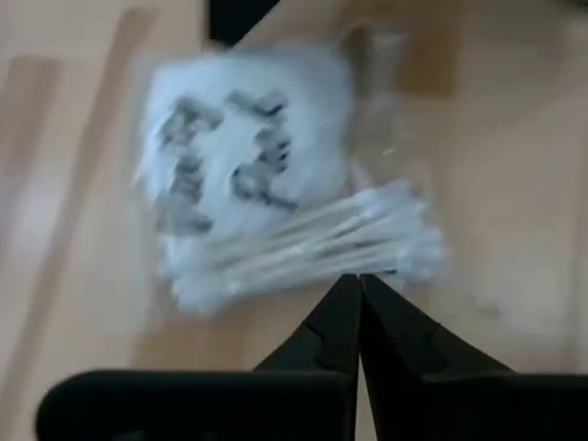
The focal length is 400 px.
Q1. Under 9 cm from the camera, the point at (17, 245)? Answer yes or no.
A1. No

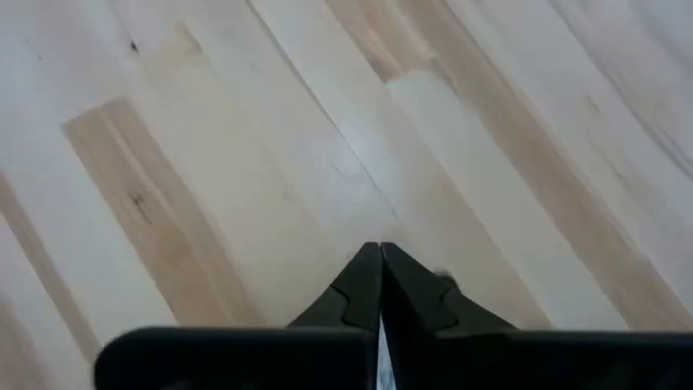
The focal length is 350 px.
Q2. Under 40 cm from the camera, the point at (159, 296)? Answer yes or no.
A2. Yes

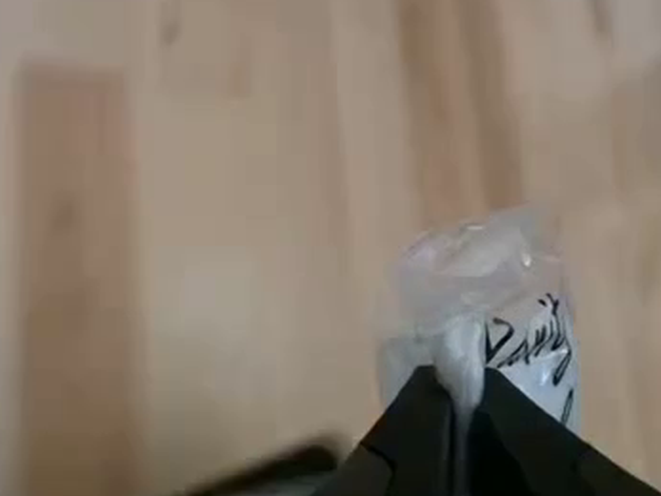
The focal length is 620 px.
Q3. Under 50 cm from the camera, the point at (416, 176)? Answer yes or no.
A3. Yes

